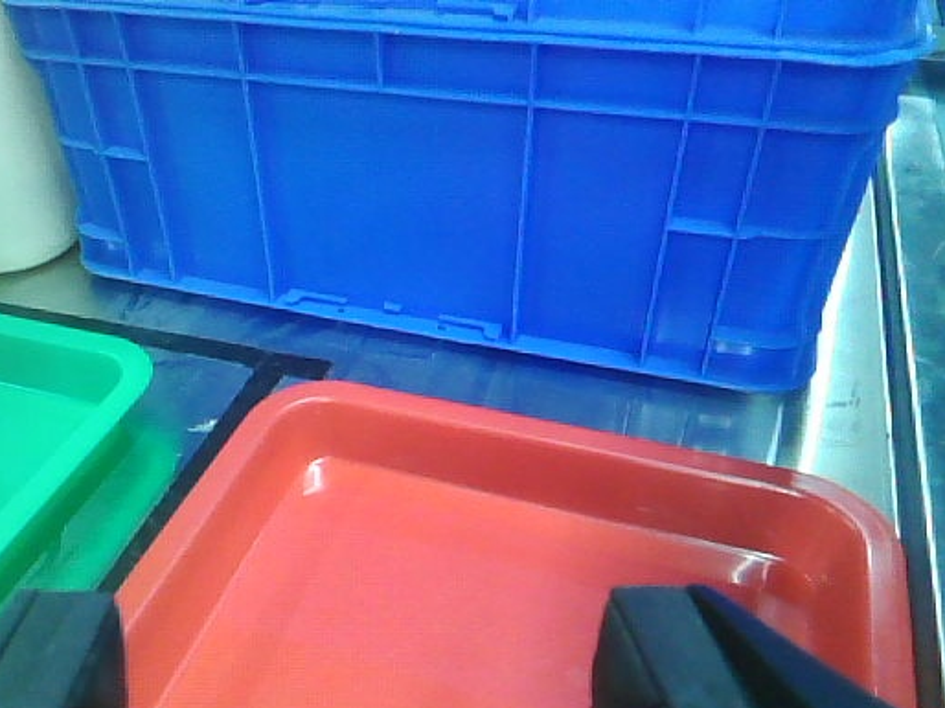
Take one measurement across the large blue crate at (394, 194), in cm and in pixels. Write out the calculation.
Real size ~ 39.9 cm
Opposite edges: (79, 194), (861, 194)
Size in pixels = 861 - 79 = 782 px
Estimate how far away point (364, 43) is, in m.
0.406
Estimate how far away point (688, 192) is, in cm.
39.5
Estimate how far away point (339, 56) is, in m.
0.415
